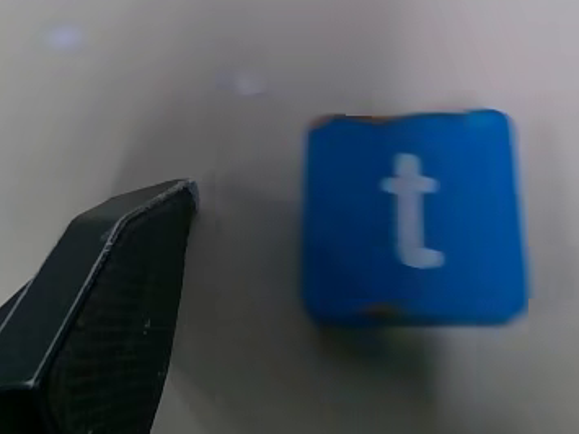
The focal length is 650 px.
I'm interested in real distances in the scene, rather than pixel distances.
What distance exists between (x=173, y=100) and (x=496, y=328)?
6.6 cm

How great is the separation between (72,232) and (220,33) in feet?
0.192

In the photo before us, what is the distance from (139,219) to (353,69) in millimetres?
51

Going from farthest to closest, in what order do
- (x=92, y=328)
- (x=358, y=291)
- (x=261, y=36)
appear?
(x=261, y=36), (x=358, y=291), (x=92, y=328)

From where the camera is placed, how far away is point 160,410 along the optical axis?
0.095 m

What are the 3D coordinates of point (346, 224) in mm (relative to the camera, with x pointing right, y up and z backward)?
(8, -1, -94)

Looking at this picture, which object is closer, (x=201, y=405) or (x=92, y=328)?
(x=92, y=328)

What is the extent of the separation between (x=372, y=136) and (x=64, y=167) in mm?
54

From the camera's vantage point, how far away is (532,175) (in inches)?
4.01

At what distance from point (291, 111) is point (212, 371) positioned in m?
0.044

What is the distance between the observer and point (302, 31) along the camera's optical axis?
0.384 ft

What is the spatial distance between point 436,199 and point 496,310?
0.018 m

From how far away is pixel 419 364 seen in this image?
93 mm

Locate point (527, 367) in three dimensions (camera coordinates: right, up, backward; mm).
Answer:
(34, -22, -93)

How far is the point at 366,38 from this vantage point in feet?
0.376

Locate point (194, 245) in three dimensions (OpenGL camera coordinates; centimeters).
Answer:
(-1.5, -0.4, -10.3)

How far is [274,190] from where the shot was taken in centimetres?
10.4

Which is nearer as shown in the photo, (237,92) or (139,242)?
(139,242)

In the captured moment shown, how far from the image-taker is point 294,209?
0.103 m

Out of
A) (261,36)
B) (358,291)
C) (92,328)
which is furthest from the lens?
(261,36)

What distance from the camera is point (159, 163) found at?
0.360 feet

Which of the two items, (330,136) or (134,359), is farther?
(330,136)

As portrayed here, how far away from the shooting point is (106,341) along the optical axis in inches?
2.77
